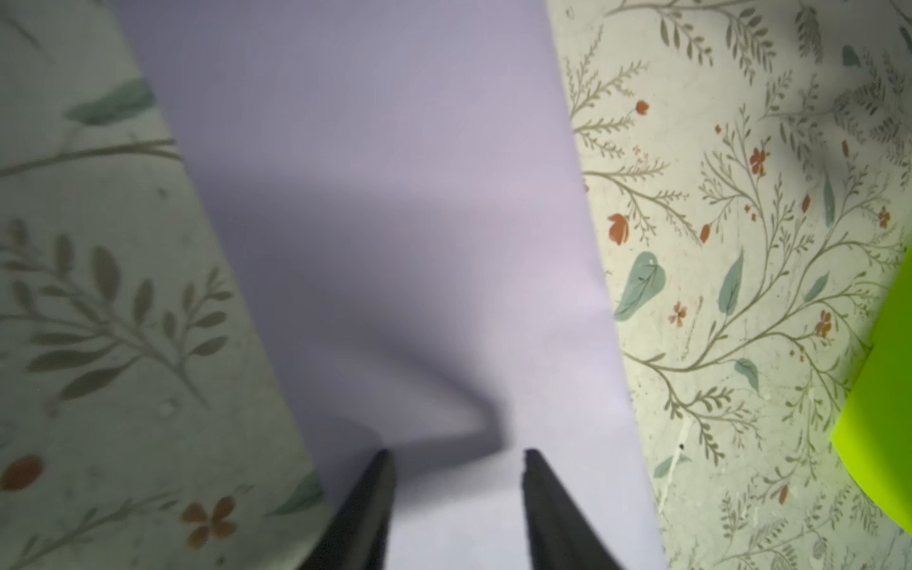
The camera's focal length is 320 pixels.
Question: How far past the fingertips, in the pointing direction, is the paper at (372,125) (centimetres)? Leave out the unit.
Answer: 3.9

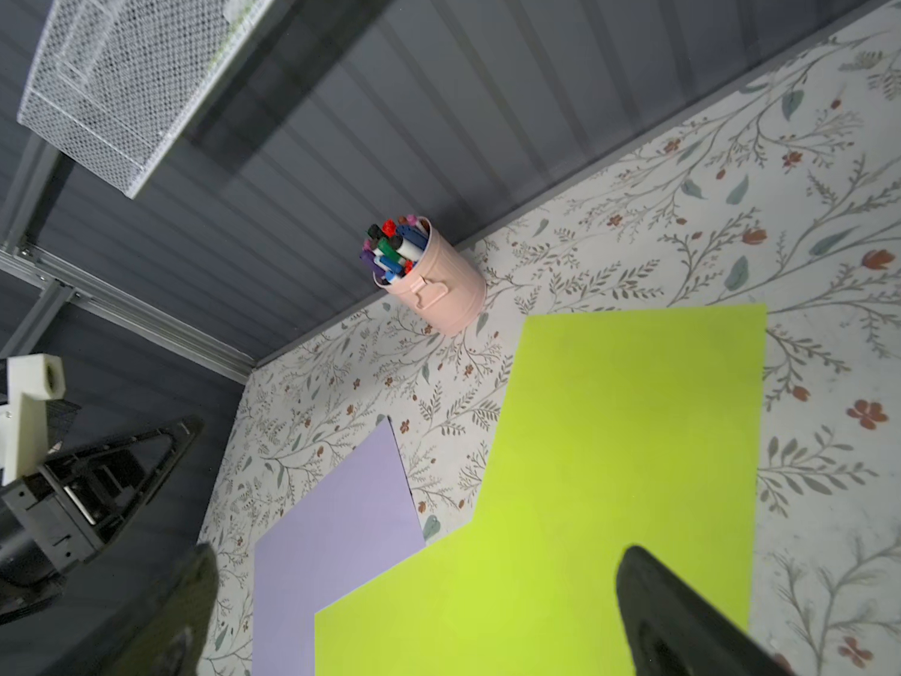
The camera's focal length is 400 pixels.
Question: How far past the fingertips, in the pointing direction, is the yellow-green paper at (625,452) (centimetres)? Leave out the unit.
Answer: 19.6

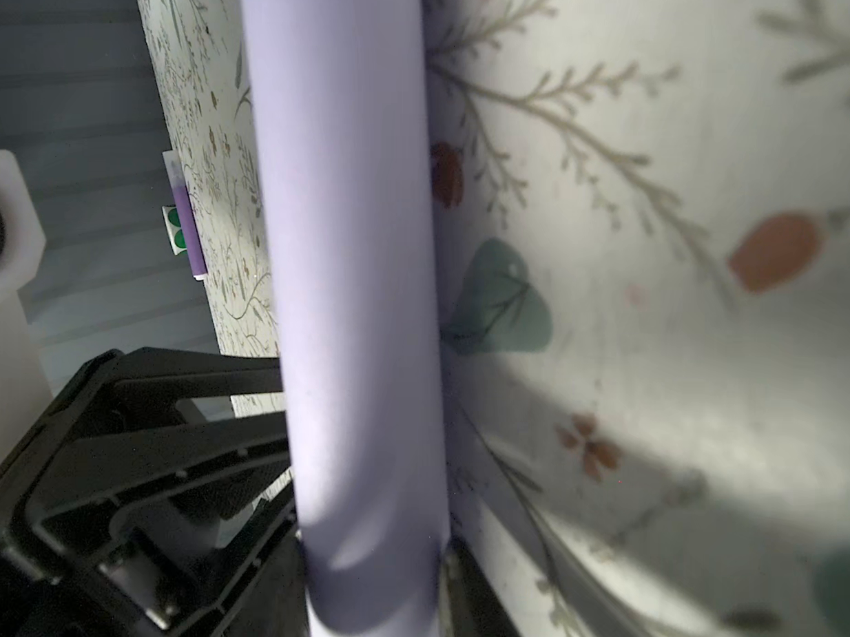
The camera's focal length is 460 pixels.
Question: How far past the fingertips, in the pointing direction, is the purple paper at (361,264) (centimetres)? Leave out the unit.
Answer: 0.7

